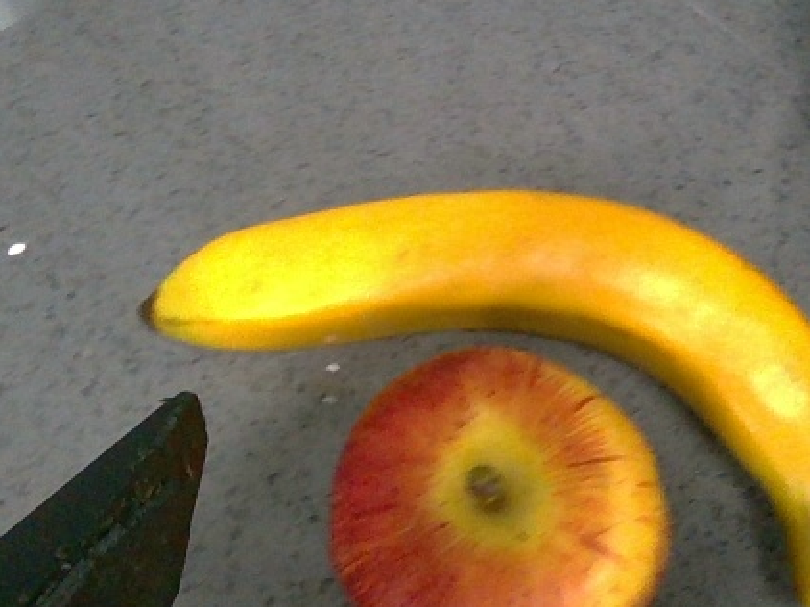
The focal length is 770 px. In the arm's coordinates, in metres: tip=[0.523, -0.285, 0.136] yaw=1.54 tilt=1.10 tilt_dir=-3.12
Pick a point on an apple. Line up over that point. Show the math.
Apple: at (496, 519)
Where the gripper would land: (508, 494)
Offset right in the picture ≈ -0.002 m
Offset up in the picture ≈ -0.005 m
Picture right, in the arm's axes = (cos(yaw), sin(yaw)) = (cos(1.54), sin(1.54)) = (0.031, 1.000)
Picture up, in the arm's axes = (-sin(yaw), cos(yaw)) = (-1.000, 0.031)
Move = offset right * picture right + offset up * picture up = -0.002 * (0.031, 1.000) + (-0.005) * (-1.000, 0.031) = (0.005, -0.002) m
Target = tip + move = (0.523, -0.285) + (0.005, -0.002) = (0.528, -0.287) m
Length of the move = sqrt(0.005^2 + (-0.002)^2) = 0.005 m
Lined up before the move (within 0.02 m)? 0.005 < 0.02, so yes
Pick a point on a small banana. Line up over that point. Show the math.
Small banana: at (540, 277)
Where the gripper would land: (508, 494)
Offset right in the picture ≈ 0.010 m
Offset up in the picture ≈ 0.059 m
Picture right, in the arm's axes = (cos(yaw), sin(yaw)) = (cos(1.54), sin(1.54)) = (0.031, 1.000)
Picture up, in the arm's axes = (-sin(yaw), cos(yaw)) = (-1.000, 0.031)
Move = offset right * picture right + offset up * picture up = 0.010 * (0.031, 1.000) + 0.059 * (-1.000, 0.031) = (-0.059, 0.012) m
Target = tip + move = (0.523, -0.285) + (-0.059, 0.012) = (0.464, -0.273) m
Length of the move = sqrt((-0.059)^2 + 0.012^2) = 0.060 m
Lined up before the move (within 0.02 m)? 0.060 >= 0.02, so no
